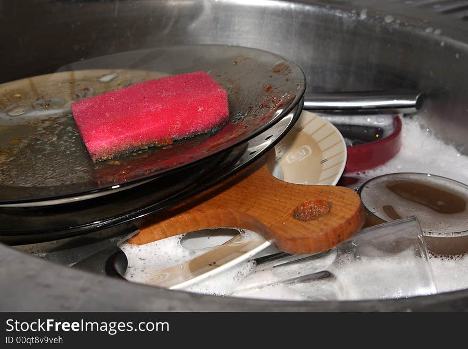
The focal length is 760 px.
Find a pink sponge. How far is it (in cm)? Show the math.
Position in the image: (150, 113)
Edge pixels: (78, 129), (226, 96)
Size in the image = √((226 - 78)² + (129 - 96)²) = 152 px
Physical size ≈ 9.0 cm
Depth = focal length × physical size / size in the image = 760 × 9.0 / 152 = 45.0 cm
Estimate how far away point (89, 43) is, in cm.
63.7
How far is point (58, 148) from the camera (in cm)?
46.3
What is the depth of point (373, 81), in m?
0.594
